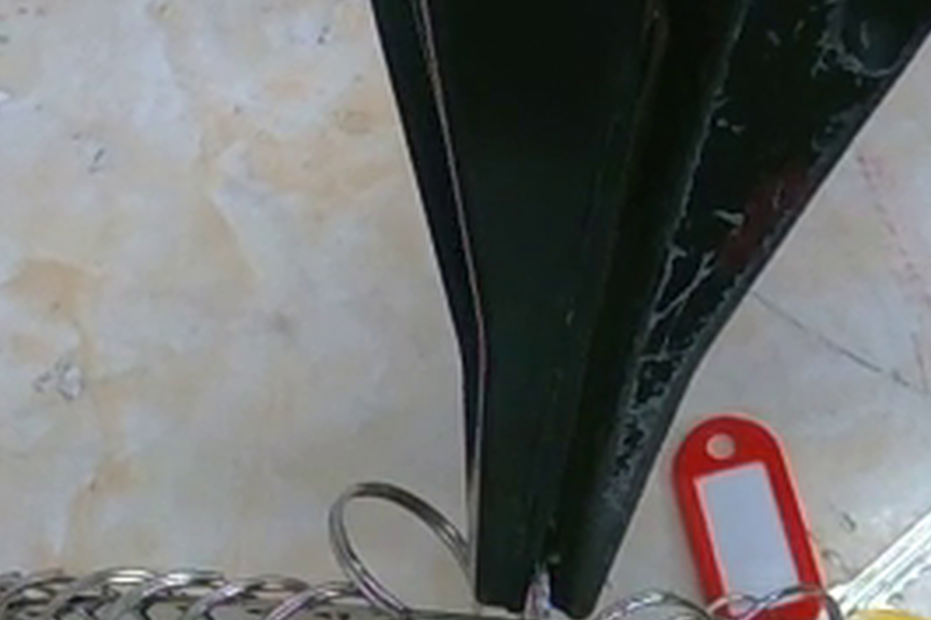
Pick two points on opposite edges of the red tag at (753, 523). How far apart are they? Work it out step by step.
True span ~ 2.2 cm
Endpoints: (692, 543), (799, 509)
Span in the image = sqrt((799 - 692)**2 + (543 - 509)**2) = 112 px
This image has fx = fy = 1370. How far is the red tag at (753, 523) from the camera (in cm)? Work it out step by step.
Depth = focal length * true span / span in the image = 1370 * 2.2 / 112 = 26.9 cm
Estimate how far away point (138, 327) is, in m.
0.307
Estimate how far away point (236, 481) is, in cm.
29.0
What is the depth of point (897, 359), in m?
0.276
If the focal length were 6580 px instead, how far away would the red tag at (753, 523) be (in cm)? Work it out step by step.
Depth = focal length * true span / span in the image = 6580 * 2.2 / 112 = 129.3 cm
